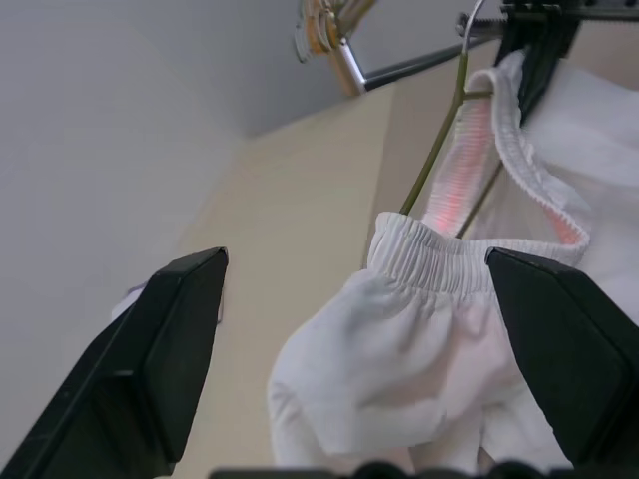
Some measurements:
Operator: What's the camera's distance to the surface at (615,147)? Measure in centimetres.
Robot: 23.8 centimetres
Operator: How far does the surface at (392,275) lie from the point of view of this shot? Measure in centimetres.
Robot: 16.1 centimetres
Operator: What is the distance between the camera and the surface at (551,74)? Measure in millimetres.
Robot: 242 millimetres
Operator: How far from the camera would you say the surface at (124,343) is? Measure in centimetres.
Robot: 6.2 centimetres
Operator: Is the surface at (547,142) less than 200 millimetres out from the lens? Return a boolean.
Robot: false
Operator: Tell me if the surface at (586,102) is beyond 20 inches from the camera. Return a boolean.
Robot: false
